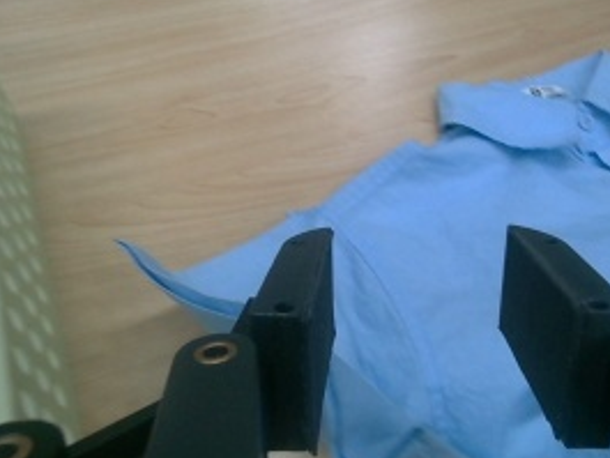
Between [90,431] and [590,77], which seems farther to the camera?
[590,77]

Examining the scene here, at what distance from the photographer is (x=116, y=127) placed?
29.8 centimetres

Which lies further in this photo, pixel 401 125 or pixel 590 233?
pixel 401 125

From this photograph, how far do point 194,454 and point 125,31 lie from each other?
1.162 ft

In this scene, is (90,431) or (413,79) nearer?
(90,431)

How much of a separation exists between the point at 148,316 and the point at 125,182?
8.1cm

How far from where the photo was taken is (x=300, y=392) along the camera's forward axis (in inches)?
2.93

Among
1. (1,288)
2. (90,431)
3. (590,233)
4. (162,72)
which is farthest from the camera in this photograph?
(162,72)

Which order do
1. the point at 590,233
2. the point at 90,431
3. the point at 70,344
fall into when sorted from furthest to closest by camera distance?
the point at 590,233 > the point at 70,344 > the point at 90,431

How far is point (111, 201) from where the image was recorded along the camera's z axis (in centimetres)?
26.6

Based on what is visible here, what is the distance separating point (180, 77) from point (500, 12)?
0.813 feet

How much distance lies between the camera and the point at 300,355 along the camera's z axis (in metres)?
0.07

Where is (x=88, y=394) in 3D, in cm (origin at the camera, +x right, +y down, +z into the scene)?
(-8.5, 6.6, 20.9)

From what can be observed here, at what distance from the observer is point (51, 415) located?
0.17 m

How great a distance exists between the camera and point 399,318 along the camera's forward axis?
0.720ft

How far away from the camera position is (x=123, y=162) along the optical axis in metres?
0.28

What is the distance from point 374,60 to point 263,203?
0.14 metres

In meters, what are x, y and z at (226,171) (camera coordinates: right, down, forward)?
(-0.041, -0.031, 0.278)

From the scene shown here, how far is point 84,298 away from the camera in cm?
23.4

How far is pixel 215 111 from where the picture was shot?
0.31 meters

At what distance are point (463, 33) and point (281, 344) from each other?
1.152ft

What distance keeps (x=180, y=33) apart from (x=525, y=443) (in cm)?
32.1

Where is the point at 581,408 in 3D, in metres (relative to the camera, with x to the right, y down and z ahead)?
(0.042, 0.027, 0.070)
